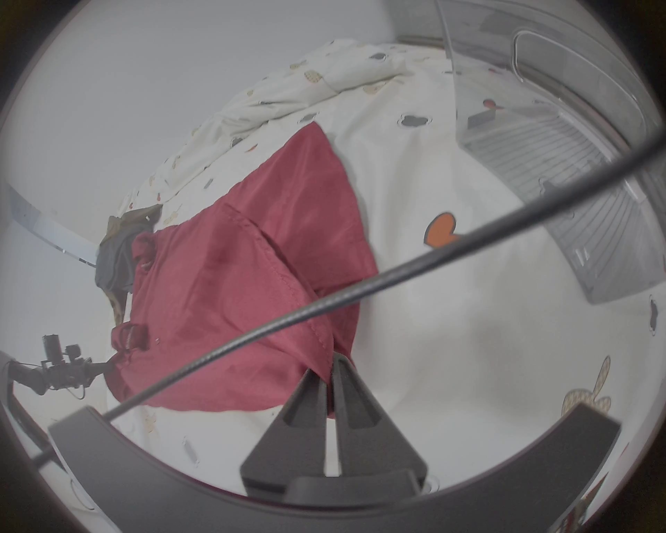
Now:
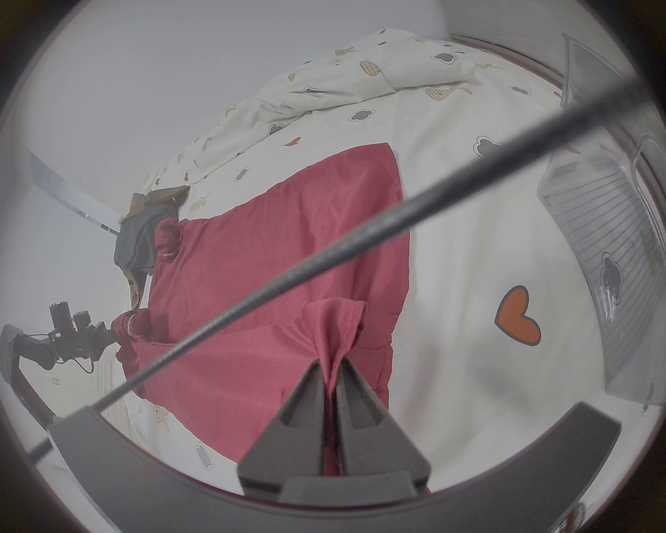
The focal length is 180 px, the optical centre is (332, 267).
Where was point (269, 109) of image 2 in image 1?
[229, 124]
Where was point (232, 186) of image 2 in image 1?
[200, 195]
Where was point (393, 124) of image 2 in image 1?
[333, 119]
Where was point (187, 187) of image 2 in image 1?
[160, 206]
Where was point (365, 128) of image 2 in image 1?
hidden
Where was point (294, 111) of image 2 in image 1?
[252, 123]
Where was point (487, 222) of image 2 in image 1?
[408, 172]
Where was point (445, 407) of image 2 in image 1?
[392, 333]
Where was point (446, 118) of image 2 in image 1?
[378, 105]
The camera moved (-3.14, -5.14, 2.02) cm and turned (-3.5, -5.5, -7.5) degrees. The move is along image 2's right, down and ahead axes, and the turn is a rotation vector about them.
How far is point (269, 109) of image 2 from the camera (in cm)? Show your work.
Same point in image 1: (229, 124)
Lens distortion: too large to triangulate
Estimated depth ≈ 34.2 cm
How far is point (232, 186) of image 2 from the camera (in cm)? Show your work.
Same point in image 1: (200, 195)
Lens distortion: too large to triangulate
Estimated depth ≈ 35.2 cm
